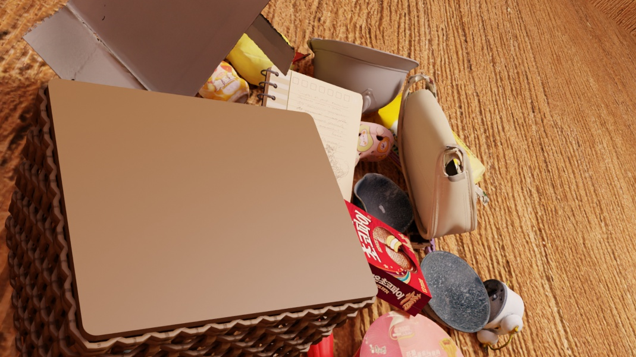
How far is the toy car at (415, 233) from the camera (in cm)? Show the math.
Edge pixels: (410, 224), (429, 252)
Physical size: about 5.7 cm
Apparent size = sqrt((429 - 410)^2 + (252 - 224)^2) = 34 px
Focal length: about 550 px
Depth = focal length * physical size / apparent size = 550 * 5.7 / 34 = 92.2 cm
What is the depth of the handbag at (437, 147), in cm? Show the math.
Edge pixels: (416, 73), (457, 233)
Physical size: about 26.2 cm
Apparent size = sqrt((457 - 416)^2 + (233 - 73)^2) = 165 px
Depth = focal length * physical size / apparent size = 550 * 26.2 / 165 = 87.3 cm
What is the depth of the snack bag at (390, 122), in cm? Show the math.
Edge pixels: (380, 109), (478, 182)
Physical size: about 23.2 cm
Apparent size = sqrt((478 - 380)^2 + (182 - 109)^2) = 122 px
Depth = focal length * physical size / apparent size = 550 * 23.2 / 122 = 104.6 cm
